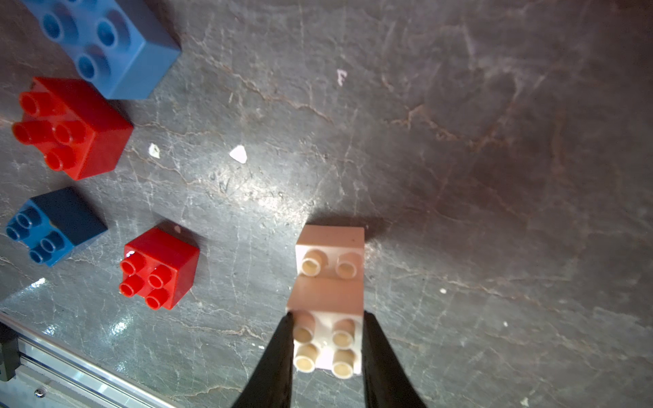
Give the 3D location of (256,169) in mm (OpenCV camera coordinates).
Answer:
(-34, -14, 116)

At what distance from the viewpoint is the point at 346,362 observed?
9.2 centimetres

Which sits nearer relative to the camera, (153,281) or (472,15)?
(472,15)

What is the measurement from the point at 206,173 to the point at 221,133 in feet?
0.075

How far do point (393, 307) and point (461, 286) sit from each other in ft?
0.123

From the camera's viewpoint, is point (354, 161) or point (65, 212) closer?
point (354, 161)

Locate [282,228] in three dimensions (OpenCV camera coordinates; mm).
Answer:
(-22, 15, 126)

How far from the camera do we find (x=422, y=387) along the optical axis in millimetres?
151

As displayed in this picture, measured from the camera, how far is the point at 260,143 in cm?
11.1

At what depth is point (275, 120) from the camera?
0.348ft

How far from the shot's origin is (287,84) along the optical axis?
10.0 centimetres

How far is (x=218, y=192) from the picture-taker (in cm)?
12.4

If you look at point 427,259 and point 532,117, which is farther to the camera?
point 427,259

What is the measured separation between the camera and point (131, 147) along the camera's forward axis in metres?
0.124

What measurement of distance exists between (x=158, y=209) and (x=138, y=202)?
1.3 centimetres

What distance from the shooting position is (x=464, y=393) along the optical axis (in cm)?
14.7

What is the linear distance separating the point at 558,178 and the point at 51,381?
43.5cm
